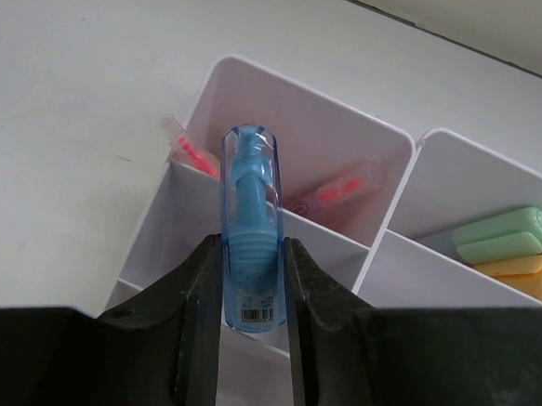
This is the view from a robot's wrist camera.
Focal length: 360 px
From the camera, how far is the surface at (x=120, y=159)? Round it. That's 0.27 m.
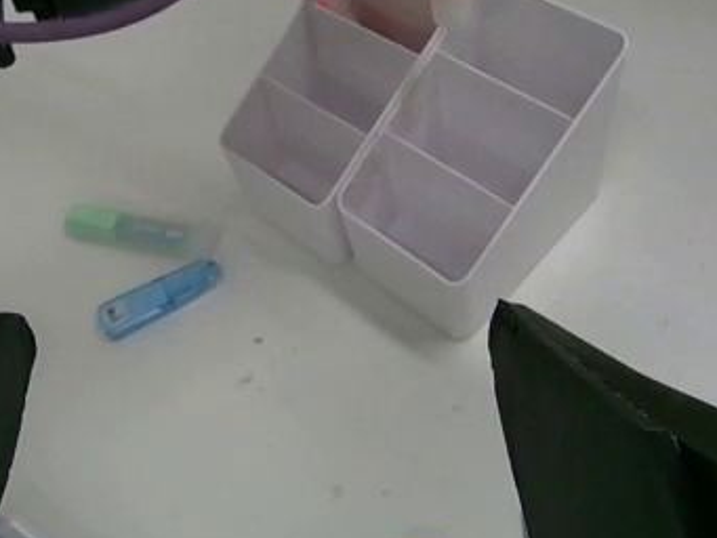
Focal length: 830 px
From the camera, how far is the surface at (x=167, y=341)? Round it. That's 0.53 m.
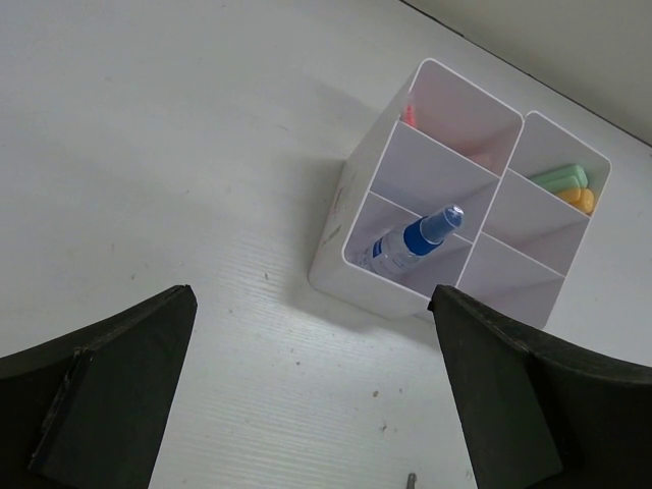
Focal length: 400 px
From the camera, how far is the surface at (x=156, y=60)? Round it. That's 0.35 m.
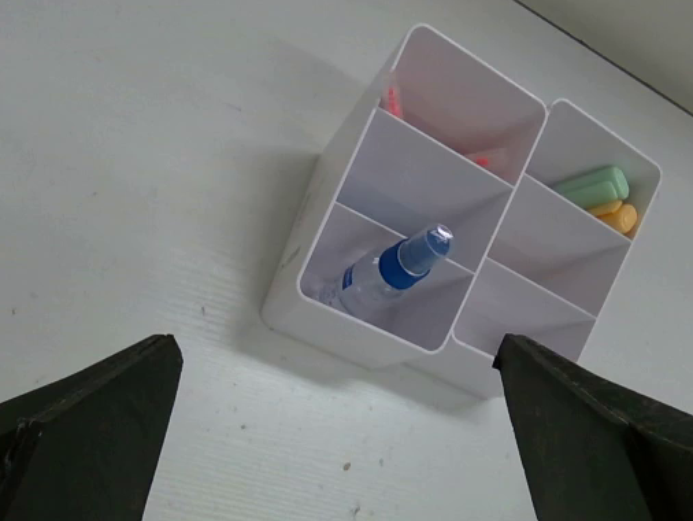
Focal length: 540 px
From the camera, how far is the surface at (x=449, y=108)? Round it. That's 0.33 m.
